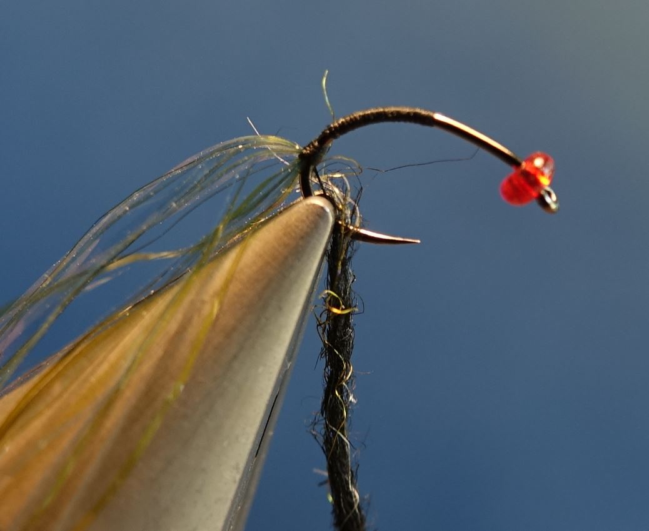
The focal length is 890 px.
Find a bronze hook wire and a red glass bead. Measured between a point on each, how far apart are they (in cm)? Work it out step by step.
Bronze hook wire: at (404, 116), depth ≈ 3.5 cm
Red glass bead: at (528, 178), depth ≈ 3.4 cm
Offset in the image plane ≈ 0.5 cm
Depth offset = 3.5 - 3.4 = 0.1 cm
Straight-line distance = sqrt(offset in the image plane^2 + depth offset^2) = sqrt(0.5^2 + 0.1^2) = 0.5 cm
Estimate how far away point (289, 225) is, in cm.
3.1
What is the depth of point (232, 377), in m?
0.028
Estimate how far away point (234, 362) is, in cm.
2.8
